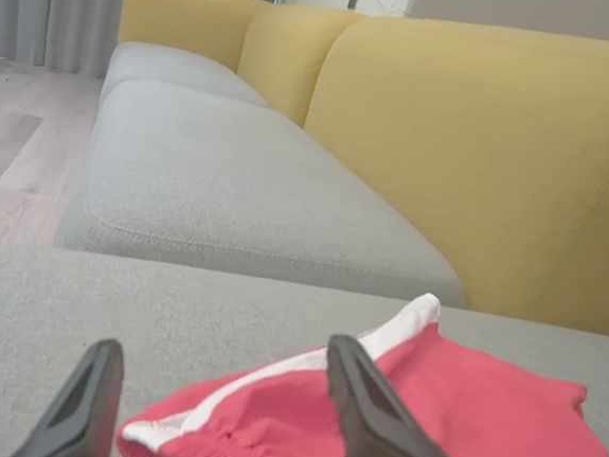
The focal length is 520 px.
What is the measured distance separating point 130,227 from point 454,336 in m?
0.37

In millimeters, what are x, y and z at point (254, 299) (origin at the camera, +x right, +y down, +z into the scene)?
(-40, 58, 421)

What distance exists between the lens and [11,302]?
1.039ft

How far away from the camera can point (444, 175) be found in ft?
3.11

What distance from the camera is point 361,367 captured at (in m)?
0.09

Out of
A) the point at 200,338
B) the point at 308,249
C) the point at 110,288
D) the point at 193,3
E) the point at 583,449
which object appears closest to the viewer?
the point at 583,449

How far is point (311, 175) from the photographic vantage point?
915 millimetres

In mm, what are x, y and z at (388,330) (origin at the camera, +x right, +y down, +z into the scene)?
(59, 72, 374)

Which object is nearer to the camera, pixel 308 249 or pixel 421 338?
pixel 421 338

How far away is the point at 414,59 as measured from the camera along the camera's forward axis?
1.15 meters

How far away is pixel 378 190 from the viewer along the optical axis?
1.15 meters

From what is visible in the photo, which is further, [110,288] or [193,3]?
[193,3]

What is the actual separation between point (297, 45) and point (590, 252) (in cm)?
138.4

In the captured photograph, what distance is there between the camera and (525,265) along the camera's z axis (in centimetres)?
74.7

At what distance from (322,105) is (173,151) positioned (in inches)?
32.17

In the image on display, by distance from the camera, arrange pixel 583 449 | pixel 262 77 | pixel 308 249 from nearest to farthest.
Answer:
1. pixel 583 449
2. pixel 308 249
3. pixel 262 77

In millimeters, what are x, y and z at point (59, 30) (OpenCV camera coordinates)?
(-1561, -1275, 3311)

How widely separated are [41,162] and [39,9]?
2105 mm

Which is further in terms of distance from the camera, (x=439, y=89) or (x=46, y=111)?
(x=46, y=111)

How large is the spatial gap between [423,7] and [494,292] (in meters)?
1.34

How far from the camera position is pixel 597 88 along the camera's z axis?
2.408ft

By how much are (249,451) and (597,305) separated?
0.69 m

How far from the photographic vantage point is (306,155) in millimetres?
1089
